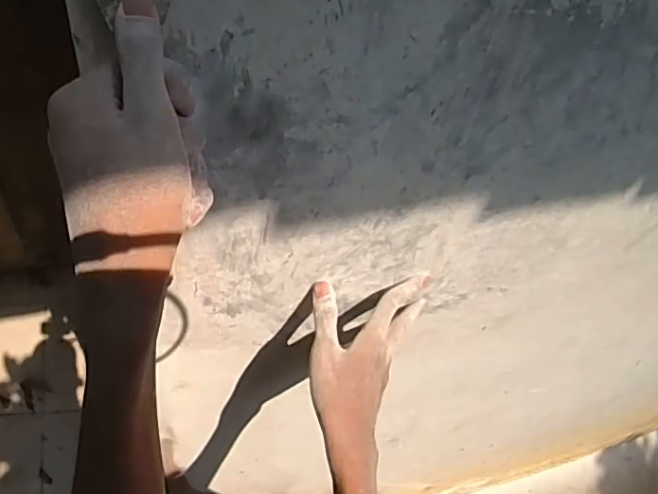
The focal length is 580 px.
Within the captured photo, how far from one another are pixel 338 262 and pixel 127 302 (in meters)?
0.28

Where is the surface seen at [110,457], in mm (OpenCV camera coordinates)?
(-94, 95, 236)

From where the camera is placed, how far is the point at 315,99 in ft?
1.09

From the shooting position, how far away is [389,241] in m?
0.47

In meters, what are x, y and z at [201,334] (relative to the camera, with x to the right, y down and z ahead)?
(-0.114, 0.079, 0.515)

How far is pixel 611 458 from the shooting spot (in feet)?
5.89

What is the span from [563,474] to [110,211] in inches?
75.29

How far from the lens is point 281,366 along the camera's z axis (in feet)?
1.99

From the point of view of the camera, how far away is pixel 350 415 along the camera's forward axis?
1.442ft

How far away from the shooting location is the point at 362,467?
43.3cm

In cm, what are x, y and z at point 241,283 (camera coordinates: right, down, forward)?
(-7.0, 2.9, 46.6)

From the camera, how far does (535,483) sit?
1699 millimetres

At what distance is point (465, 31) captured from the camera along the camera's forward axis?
0.32 meters

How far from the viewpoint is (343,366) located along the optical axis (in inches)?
17.68
